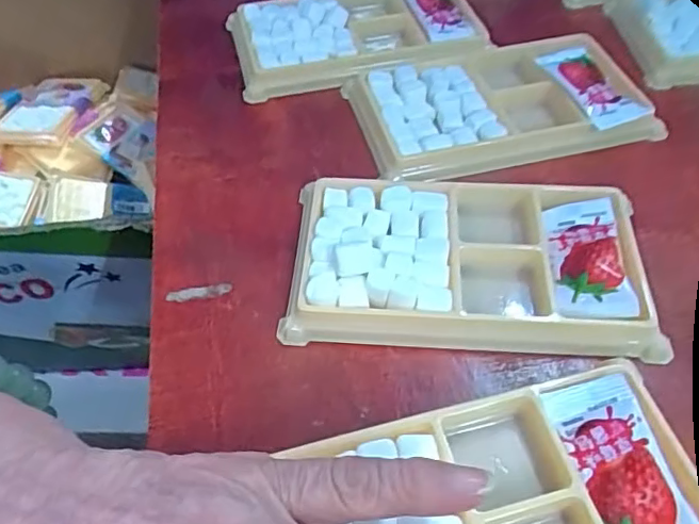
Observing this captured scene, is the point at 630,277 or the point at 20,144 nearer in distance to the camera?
the point at 630,277

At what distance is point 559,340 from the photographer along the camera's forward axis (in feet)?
0.721

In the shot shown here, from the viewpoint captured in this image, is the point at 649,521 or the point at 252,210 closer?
the point at 649,521

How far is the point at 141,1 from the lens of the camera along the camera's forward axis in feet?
2.131

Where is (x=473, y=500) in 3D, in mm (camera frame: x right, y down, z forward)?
(31, 59, 154)

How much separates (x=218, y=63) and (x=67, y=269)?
0.779ft

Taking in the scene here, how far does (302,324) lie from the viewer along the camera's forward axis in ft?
0.735

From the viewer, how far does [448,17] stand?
344 millimetres

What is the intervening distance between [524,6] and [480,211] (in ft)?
0.625

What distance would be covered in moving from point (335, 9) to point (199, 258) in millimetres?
169

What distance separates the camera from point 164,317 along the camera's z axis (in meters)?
0.236

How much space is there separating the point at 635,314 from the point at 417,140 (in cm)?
12.0

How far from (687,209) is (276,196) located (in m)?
0.177

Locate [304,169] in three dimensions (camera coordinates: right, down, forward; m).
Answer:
(-0.021, -0.042, 0.282)

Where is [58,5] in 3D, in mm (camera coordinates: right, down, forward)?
(-329, -290, 698)

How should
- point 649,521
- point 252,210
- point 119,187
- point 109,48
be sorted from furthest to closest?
point 109,48 → point 119,187 → point 252,210 → point 649,521

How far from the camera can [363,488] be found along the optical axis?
0.498 ft

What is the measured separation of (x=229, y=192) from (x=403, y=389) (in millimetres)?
121

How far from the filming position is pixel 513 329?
0.219 m

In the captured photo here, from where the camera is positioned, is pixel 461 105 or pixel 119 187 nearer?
pixel 461 105

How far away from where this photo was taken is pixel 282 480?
0.500 feet

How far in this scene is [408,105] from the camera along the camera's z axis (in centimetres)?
29.6

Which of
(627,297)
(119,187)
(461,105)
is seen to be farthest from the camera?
(119,187)
